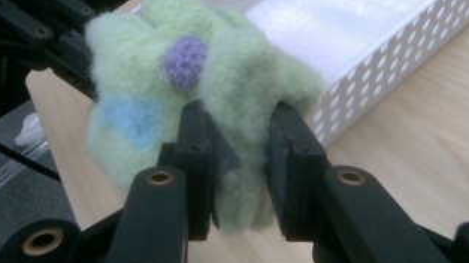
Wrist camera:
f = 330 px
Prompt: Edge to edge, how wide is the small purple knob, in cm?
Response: 1.2 centimeters.

